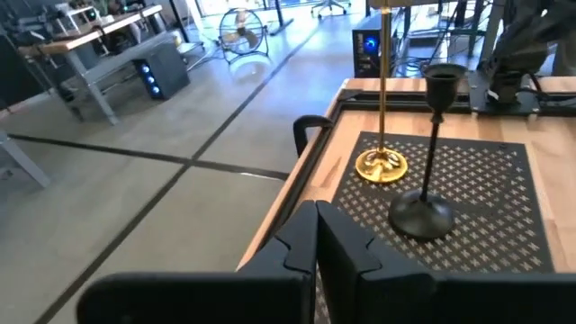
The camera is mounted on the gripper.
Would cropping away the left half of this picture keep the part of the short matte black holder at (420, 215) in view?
yes
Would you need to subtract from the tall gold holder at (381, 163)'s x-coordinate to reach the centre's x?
yes
